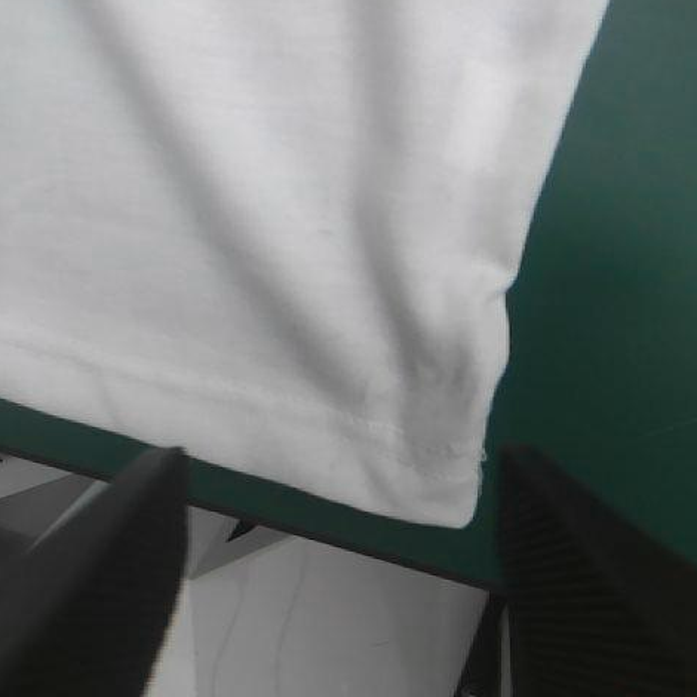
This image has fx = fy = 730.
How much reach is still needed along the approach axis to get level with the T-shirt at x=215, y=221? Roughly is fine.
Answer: 6 cm along the approach axis.
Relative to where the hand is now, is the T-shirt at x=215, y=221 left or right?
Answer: Left.
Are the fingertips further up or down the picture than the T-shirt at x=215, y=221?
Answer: In the picture, the fingertips appear further down.
